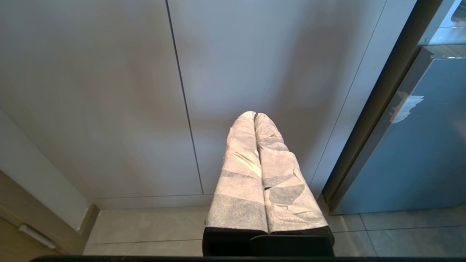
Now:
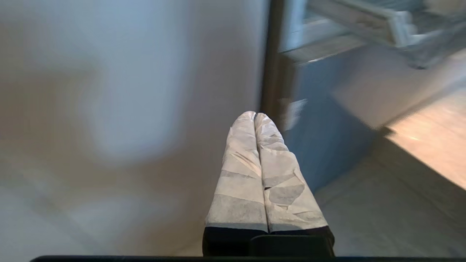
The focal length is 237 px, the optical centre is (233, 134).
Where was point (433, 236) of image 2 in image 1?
out of view
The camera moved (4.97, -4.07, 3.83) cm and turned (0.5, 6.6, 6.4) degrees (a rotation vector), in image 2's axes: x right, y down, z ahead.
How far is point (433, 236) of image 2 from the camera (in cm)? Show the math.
Same point in image 1: out of view, so can't triangulate
Depth by eye ≈ 100.7 cm
